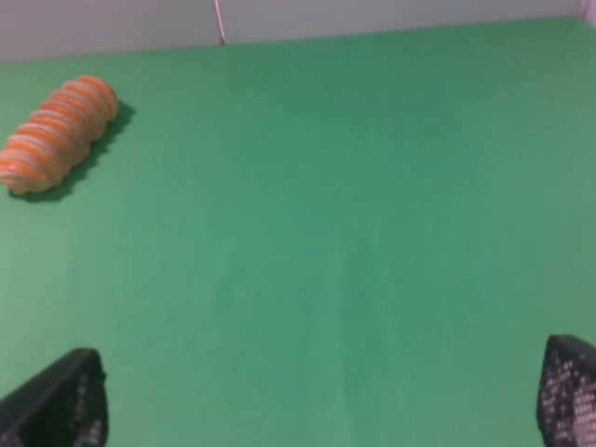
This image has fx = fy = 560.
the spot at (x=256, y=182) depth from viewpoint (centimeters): 50.1
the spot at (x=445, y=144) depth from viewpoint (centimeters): 52.0
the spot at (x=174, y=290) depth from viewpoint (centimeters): 42.7
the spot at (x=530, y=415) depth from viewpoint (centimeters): 34.5
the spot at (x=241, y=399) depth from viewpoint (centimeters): 36.4
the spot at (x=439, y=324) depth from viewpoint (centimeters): 39.2
